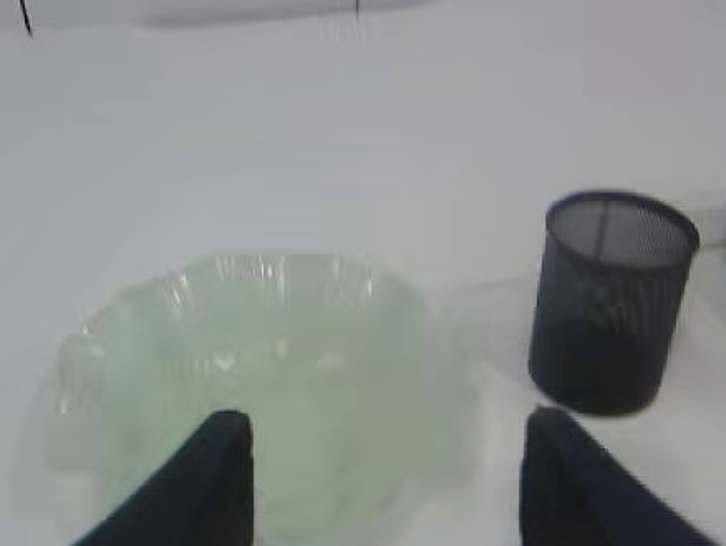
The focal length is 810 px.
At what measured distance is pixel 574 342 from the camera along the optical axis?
0.445 metres

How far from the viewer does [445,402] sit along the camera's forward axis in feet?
1.408

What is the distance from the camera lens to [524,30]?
3.212ft

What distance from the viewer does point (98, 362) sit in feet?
1.440

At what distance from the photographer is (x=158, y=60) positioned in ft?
2.957

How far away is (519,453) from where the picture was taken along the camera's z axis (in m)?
0.445

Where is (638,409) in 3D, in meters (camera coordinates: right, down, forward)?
(0.158, 0.078, 0.468)

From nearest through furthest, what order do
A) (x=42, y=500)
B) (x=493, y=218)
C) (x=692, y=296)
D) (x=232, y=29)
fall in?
(x=42, y=500) → (x=692, y=296) → (x=493, y=218) → (x=232, y=29)

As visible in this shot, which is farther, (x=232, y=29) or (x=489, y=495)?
(x=232, y=29)

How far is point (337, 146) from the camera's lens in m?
0.736

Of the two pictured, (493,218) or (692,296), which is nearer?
(692,296)

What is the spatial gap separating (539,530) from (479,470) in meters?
0.335

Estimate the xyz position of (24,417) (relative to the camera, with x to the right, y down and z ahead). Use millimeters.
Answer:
(-190, 81, 466)

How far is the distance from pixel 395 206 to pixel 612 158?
0.211 meters

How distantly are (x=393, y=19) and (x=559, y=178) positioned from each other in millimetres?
426

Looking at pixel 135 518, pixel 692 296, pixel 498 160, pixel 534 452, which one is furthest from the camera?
pixel 498 160

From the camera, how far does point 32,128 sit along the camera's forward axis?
0.765m

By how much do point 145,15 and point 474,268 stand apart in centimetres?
60.6

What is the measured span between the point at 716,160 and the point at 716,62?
242 millimetres

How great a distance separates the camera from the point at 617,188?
2.220ft

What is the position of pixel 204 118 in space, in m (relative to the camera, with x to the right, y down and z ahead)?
(-0.152, -0.148, 0.784)

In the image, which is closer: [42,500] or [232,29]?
[42,500]

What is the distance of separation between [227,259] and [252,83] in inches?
16.13
